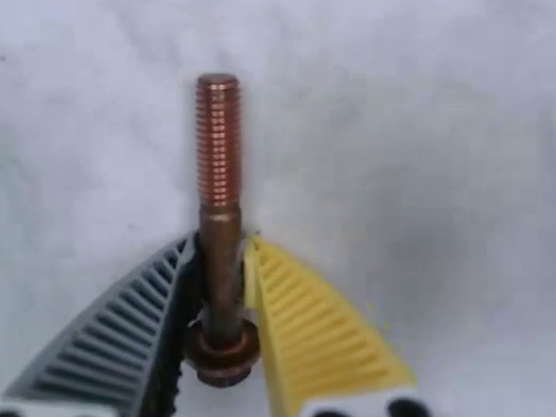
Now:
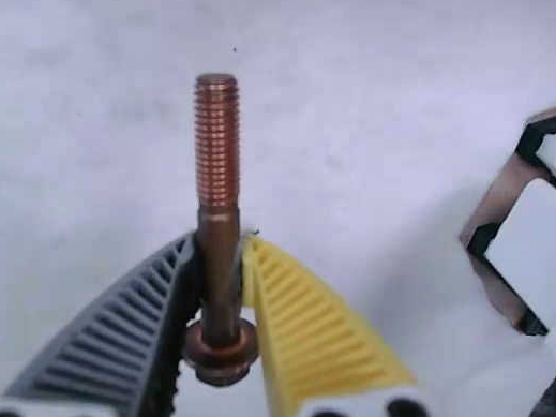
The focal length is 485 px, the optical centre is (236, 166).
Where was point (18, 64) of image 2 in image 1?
hidden
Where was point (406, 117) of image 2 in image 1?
out of view
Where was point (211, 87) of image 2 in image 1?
moved
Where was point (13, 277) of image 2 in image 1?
out of view
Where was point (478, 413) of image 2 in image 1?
out of view
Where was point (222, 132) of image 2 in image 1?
moved
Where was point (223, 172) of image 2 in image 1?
moved
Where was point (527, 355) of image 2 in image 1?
out of view
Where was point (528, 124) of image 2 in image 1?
out of view
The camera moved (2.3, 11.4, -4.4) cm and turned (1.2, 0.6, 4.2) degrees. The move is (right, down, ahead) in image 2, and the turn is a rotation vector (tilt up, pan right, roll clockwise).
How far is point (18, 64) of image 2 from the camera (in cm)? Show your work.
Match in image 1: hidden, so can't triangulate
Depth ≈ 17.8 cm
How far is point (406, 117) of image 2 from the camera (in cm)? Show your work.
Match in image 1: out of view, so can't triangulate
Depth ≈ 20.1 cm
